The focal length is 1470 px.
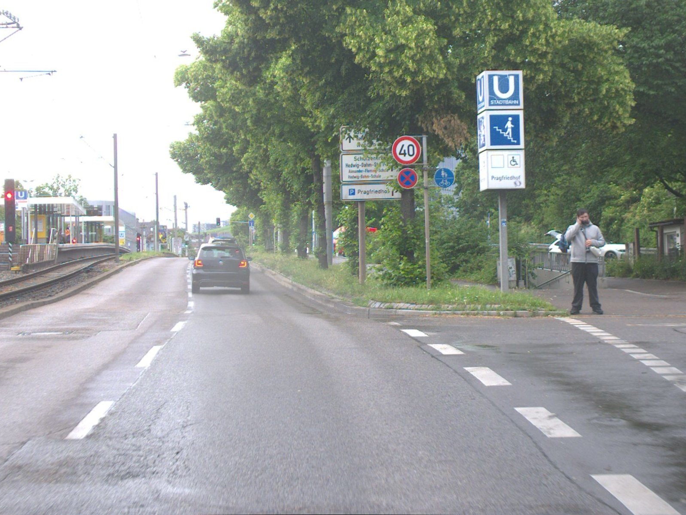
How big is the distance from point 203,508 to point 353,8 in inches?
1020

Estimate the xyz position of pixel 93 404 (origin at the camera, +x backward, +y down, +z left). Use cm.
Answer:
(-1218, 121, 207)

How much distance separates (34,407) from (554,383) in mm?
4781

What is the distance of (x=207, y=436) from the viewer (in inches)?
416

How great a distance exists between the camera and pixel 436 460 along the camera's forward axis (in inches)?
381

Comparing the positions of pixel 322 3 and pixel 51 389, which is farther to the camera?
pixel 322 3

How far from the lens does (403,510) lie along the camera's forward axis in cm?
802

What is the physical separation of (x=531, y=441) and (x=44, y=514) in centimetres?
404

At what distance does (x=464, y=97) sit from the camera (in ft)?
106

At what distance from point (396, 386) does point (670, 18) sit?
113 ft

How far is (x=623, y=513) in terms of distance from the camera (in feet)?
25.8

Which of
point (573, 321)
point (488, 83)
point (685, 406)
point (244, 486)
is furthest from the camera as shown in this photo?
point (488, 83)

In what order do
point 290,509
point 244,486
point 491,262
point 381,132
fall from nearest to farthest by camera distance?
point 290,509 → point 244,486 → point 381,132 → point 491,262

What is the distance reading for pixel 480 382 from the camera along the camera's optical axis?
1396 cm

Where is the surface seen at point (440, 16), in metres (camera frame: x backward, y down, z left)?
(-30.60, -4.98, -2.02)

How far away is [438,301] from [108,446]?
16918mm

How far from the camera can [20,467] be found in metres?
9.23

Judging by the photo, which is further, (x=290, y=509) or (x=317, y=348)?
(x=317, y=348)

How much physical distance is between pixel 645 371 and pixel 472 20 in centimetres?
1691

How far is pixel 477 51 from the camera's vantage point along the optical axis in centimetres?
3470

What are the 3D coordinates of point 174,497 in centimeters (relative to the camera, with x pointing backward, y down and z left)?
(-825, 134, 95)

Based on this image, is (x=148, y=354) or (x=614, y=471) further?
(x=148, y=354)

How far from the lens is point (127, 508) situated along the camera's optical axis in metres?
7.96
